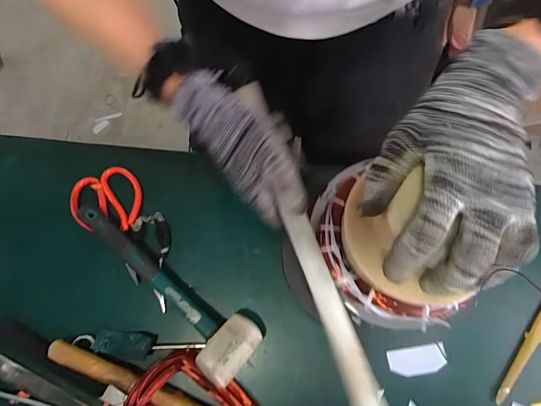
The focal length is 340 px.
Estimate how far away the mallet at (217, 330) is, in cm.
42.1
